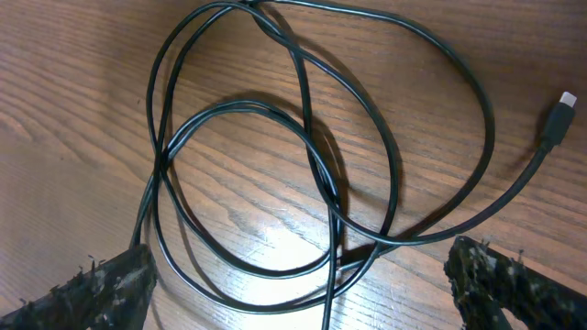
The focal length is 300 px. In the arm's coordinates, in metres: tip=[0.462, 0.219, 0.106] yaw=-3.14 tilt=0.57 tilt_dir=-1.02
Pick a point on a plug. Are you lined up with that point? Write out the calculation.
Plug: pixel (561, 108)
Where the gripper would land: (341, 225)
Error right in the image ~ 0.116 m
Error up in the image ~ 0.068 m
Image right, in the arm's axes = (cos(yaw), sin(yaw)) = (cos(-3.14), sin(-3.14)) = (-1.000, -0.002)
Image up, in the arm's axes = (-sin(yaw), cos(yaw)) = (0.002, -1.000)
Move = error right * image right + error up * image up = 0.116 * (-1.000, -0.002) + 0.068 * (0.002, -1.000) = (-0.116, -0.068) m
New position = tip + move = (0.462, 0.219) + (-0.116, -0.068) = (0.346, 0.151) m
Length of the move = sqrt((-0.116)**2 + (-0.068)**2) = 0.134 m
Lined up (within 0.02 m)? 0.134 >= 0.02, so no
